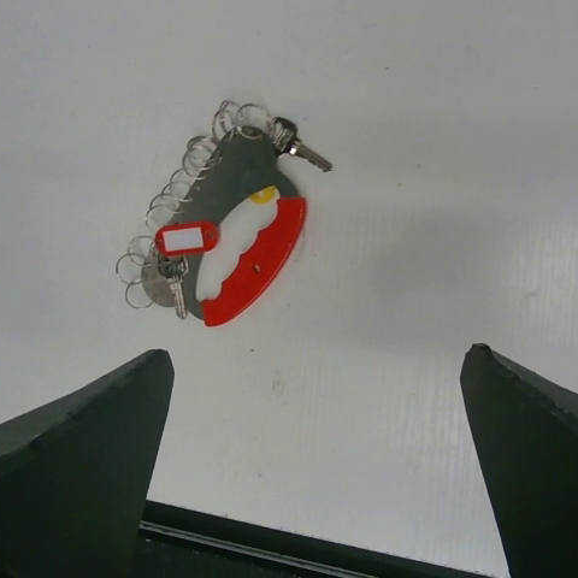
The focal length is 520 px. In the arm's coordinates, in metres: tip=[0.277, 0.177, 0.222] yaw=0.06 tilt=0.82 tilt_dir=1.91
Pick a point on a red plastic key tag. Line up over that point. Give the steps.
Red plastic key tag: at (186, 237)
Spot straight below the gripper: (405, 291)
Error right in the image ≈ -0.158 m
Error up in the image ≈ 0.036 m
Image right, in the arm's axes = (cos(yaw), sin(yaw)) = (cos(0.06), sin(0.06)) = (0.998, 0.060)
Image up, in the arm's axes = (-sin(yaw), cos(yaw)) = (-0.060, 0.998)
Move = error right × image right + error up × image up = -0.158 × (0.998, 0.060) + 0.036 × (-0.060, 0.998) = (-0.160, 0.026) m
Goal = tip + move = (0.277, 0.177) + (-0.160, 0.026) = (0.117, 0.203) m
Distance to move = √((-0.160)² + 0.026²) = 0.162 m
Lined up before the move (within 0.02 m)? 0.162 ≥ 0.02, so no
